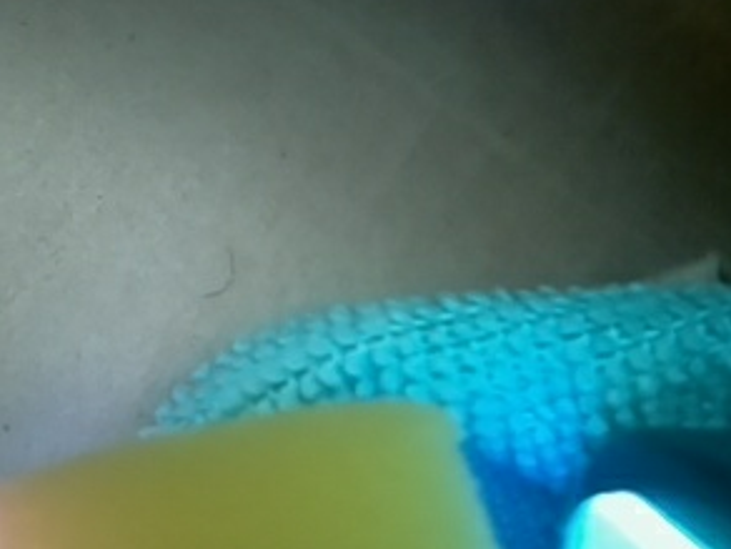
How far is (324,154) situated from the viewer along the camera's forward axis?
0.09 meters

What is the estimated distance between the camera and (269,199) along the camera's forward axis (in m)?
0.08

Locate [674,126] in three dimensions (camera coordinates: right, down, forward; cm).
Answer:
(3.2, -1.5, 8.8)

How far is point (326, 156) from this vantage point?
0.09m

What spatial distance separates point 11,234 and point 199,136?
21mm

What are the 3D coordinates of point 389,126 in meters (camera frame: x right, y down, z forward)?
(0.003, -0.015, 0.086)

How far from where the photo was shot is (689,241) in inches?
3.61

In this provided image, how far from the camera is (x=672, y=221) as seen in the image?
9.1cm

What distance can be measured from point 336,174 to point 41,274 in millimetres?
31

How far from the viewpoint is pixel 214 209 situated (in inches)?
3.19

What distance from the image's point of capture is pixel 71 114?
0.08 m

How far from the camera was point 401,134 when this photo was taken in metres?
0.09

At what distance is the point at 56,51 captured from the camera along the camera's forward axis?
0.253 feet

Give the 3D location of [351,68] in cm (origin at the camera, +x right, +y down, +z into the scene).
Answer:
(-0.1, -2.1, 8.5)

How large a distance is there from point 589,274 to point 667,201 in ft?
0.04

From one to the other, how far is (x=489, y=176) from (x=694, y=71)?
22 millimetres

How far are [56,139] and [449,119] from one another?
0.131ft
